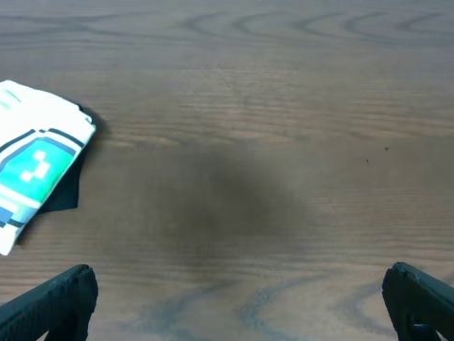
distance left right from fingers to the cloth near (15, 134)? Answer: Just about 24.6 centimeters to the left.
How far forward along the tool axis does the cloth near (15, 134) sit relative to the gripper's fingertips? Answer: 24.3 centimeters ahead.
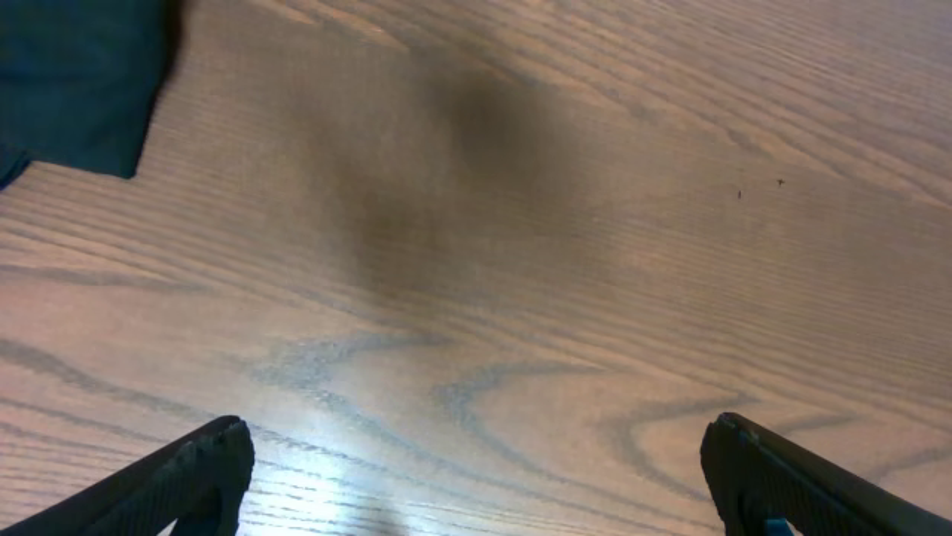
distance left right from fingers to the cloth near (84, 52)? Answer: Just about 21.2 centimeters to the left.
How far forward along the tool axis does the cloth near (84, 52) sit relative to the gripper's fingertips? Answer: 20.9 centimeters ahead.
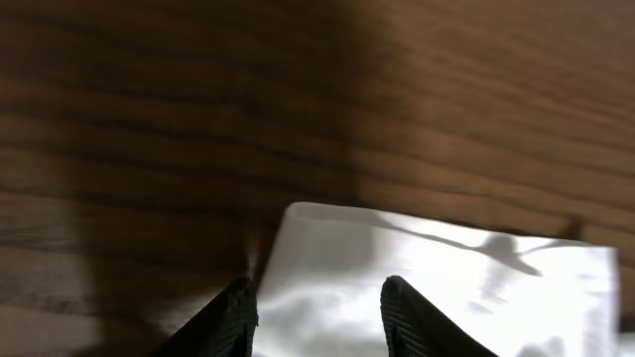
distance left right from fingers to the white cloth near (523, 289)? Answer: Just about 9.2 centimeters to the right.
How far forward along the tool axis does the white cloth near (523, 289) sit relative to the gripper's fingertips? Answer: 3.7 centimeters ahead.
